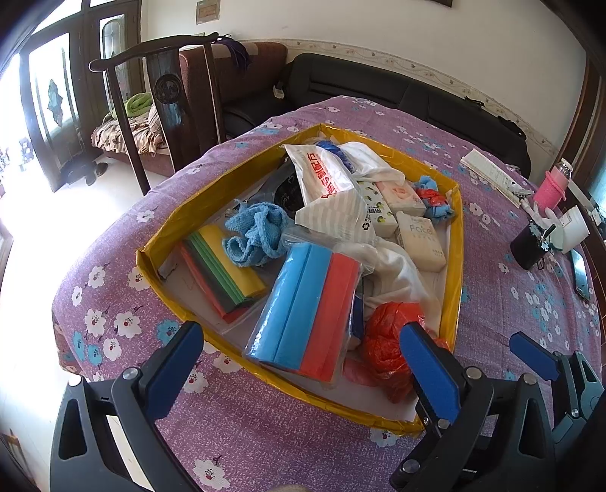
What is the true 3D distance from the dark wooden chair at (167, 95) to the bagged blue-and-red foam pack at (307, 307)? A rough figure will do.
78 cm

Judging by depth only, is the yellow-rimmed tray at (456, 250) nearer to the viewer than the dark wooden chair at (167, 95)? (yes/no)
Yes

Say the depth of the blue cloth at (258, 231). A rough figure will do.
16 cm

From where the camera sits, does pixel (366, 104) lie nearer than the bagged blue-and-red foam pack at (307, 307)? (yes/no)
No

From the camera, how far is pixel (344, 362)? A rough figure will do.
15 cm

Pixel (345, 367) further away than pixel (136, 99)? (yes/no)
No

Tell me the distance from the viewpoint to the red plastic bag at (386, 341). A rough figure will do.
14 cm

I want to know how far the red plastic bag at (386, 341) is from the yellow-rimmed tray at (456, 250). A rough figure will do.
13 cm

